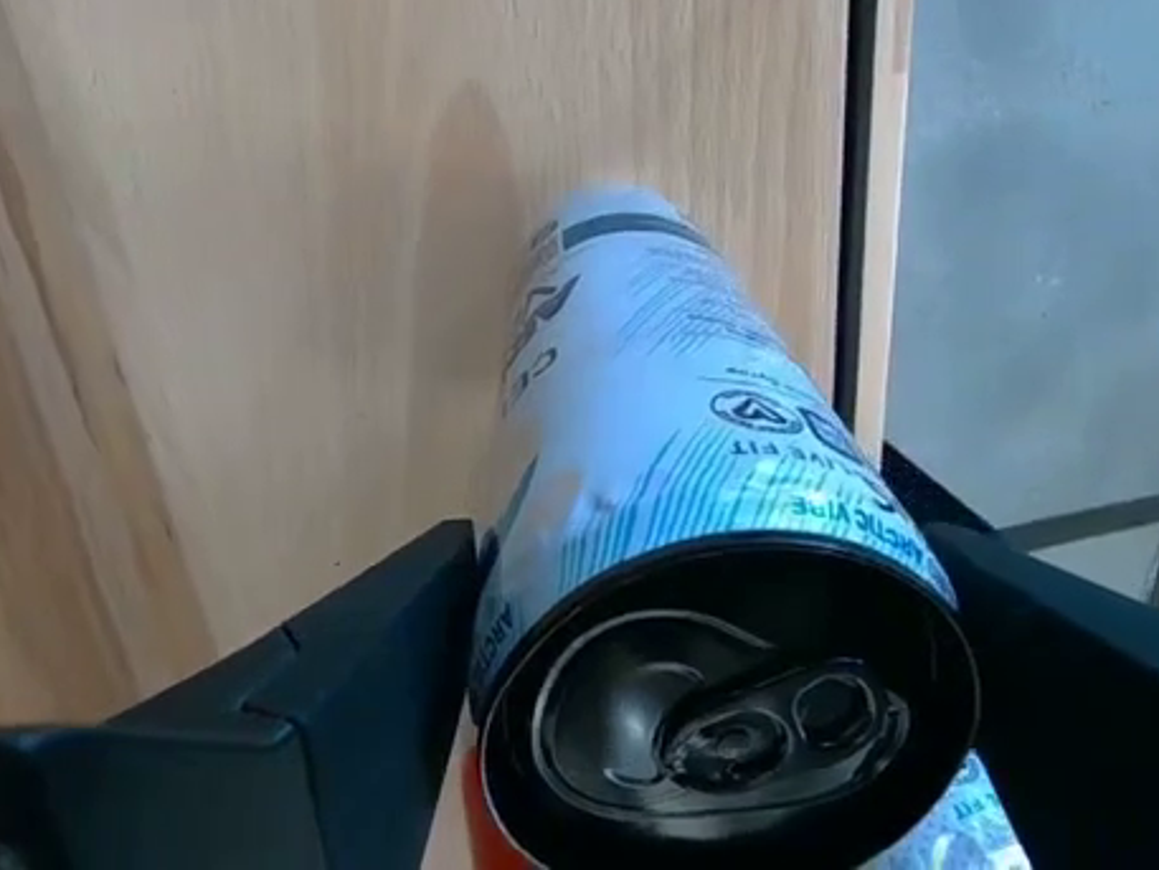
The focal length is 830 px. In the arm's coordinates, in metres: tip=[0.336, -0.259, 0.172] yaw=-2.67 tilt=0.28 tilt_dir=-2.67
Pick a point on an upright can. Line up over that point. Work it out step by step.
Upright can: at (675, 440)
Where the gripper would land: (719, 555)
Offset right in the image ≈ -0.009 m
Offset up in the image ≈ 0.022 m
Image right, in the arm's axes = (cos(yaw), sin(yaw)) = (cos(-2.67), sin(-2.67)) = (-0.891, -0.454)
Image up, in the arm's axes = (-sin(yaw), cos(yaw)) = (0.454, -0.891)
Move = offset right * image right + offset up * image up = -0.009 * (-0.891, -0.454) + 0.022 * (0.454, -0.891) = (0.018, -0.016) m
Goal = tip + move = (0.336, -0.259) + (0.018, -0.016) = (0.354, -0.275) m
Distance to move = sqrt(0.018^2 + (-0.016)^2) = 0.024 m
Already lined up (within 0.02 m)? 0.024 >= 0.02, so no
